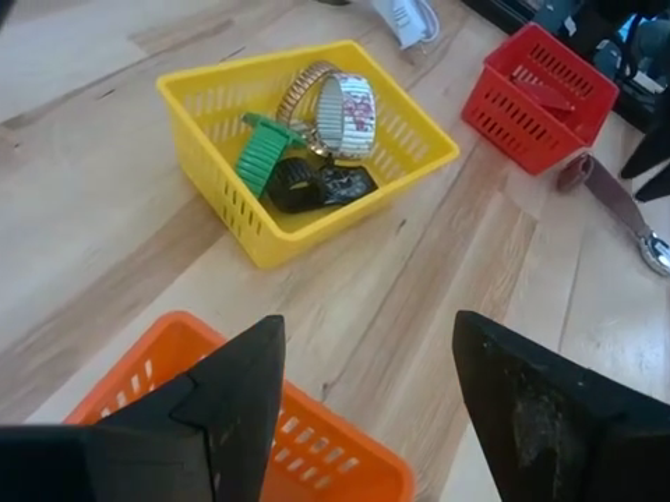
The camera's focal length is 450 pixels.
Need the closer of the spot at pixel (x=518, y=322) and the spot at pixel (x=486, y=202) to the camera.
It's the spot at pixel (x=518, y=322).
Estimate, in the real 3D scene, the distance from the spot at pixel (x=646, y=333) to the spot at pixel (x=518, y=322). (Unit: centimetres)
roughly 13.1 cm
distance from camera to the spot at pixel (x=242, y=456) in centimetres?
Approximately 7.0 cm.
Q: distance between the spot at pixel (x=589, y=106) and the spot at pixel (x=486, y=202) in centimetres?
Somewhere around 19.1 cm.
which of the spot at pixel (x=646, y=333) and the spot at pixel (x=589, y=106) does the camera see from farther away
My answer is the spot at pixel (x=589, y=106).
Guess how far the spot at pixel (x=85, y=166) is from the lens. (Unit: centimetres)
It's 25.0 cm away.
